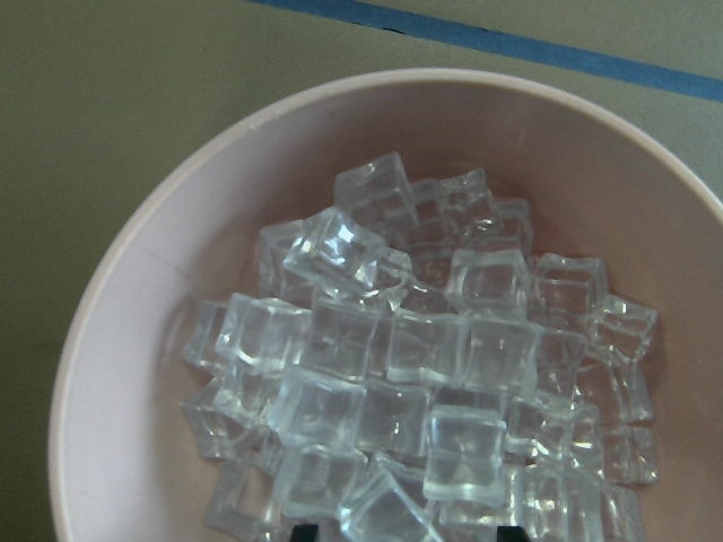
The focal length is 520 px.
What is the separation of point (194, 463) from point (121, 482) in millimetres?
37

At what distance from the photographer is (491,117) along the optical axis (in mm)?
153

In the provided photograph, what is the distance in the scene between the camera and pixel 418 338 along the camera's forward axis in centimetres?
17.3

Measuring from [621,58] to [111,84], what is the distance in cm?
22.9

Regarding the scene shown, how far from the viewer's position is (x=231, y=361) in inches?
7.02

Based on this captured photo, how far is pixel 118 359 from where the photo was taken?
153mm

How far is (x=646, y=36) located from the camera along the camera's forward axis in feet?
0.783

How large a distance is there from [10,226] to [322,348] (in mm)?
157

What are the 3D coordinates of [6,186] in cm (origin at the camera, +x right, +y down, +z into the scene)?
(-15.6, -3.6, 22.7)

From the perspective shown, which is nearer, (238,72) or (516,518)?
(516,518)

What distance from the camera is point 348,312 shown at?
17.5cm

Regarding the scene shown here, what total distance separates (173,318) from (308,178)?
6.7 cm

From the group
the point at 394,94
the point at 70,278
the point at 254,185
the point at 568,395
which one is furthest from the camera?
the point at 70,278

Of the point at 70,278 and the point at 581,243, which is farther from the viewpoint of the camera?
the point at 70,278

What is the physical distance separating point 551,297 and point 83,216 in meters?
0.198

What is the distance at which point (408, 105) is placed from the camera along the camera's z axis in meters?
0.149

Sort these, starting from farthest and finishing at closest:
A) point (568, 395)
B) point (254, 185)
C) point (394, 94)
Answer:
point (568, 395) → point (254, 185) → point (394, 94)

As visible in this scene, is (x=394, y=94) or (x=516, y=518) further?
(x=516, y=518)

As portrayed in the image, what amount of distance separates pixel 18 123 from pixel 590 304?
248 millimetres

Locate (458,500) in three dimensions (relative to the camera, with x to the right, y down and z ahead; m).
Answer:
(0.031, 0.077, 0.173)

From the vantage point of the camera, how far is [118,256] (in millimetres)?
133

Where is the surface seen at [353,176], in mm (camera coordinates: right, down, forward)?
(-3, -33, 184)

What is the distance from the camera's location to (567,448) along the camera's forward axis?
18.1cm
